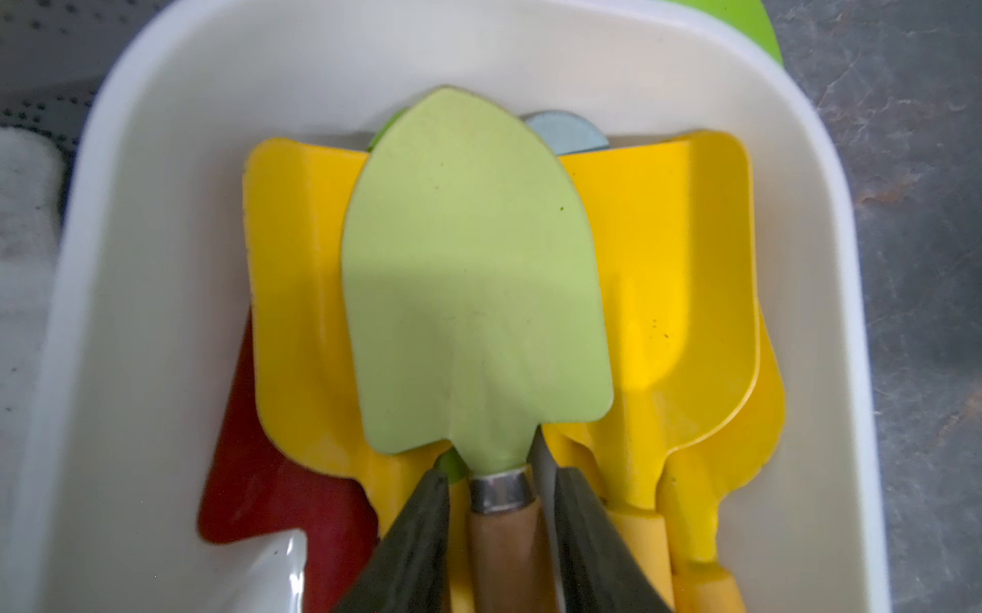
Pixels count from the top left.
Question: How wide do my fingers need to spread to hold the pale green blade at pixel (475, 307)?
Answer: The true width of the pale green blade at pixel (475, 307) is 2.7 inches.

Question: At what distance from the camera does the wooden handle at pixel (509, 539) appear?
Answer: The range from the camera to the wooden handle at pixel (509, 539) is 3.3 inches.

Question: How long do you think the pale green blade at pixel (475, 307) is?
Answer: From one end to the other, the pale green blade at pixel (475, 307) is roughly 3.8 inches.

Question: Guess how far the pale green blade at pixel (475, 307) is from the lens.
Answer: The camera sees the pale green blade at pixel (475, 307) at a depth of 3.6 inches.

